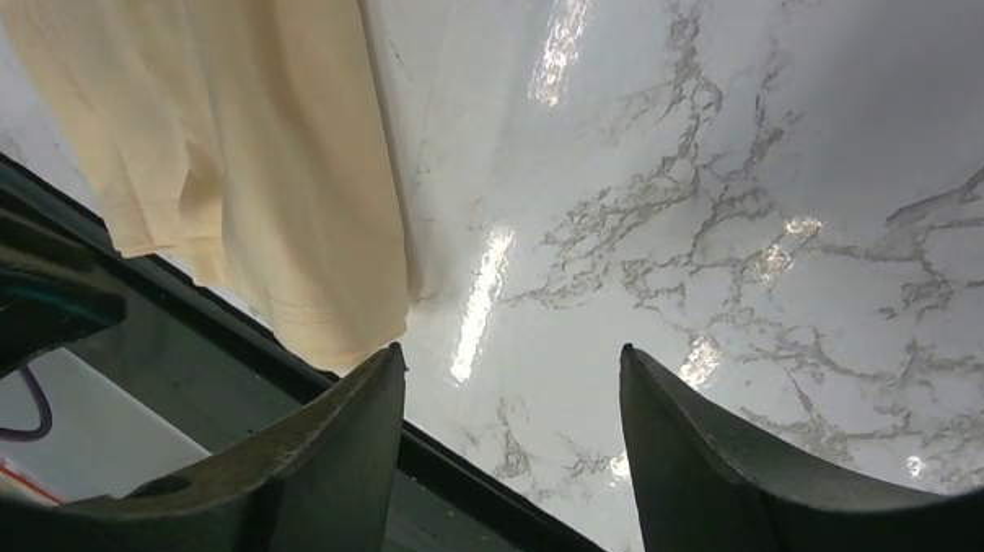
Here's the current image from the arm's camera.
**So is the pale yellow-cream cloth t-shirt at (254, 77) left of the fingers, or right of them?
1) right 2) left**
2

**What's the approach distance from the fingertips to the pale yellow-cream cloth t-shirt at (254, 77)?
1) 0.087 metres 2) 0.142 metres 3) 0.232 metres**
1

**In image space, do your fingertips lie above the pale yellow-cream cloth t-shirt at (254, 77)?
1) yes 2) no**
2

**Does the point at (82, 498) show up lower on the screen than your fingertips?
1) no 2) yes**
2

